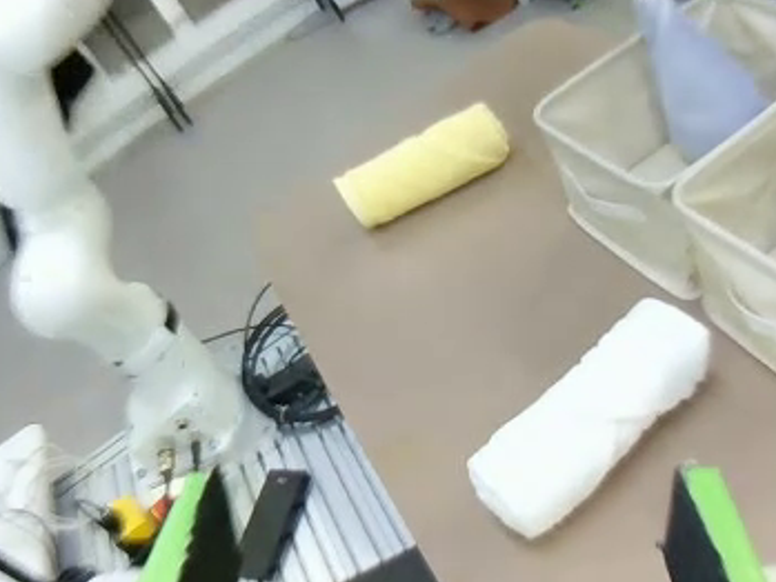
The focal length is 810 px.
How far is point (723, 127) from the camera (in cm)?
77.5
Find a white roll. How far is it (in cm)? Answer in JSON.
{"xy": [545, 463], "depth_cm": 59.5}
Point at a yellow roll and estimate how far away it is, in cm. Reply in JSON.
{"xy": [461, 149], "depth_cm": 97.1}
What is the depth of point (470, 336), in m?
0.827
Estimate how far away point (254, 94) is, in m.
3.849
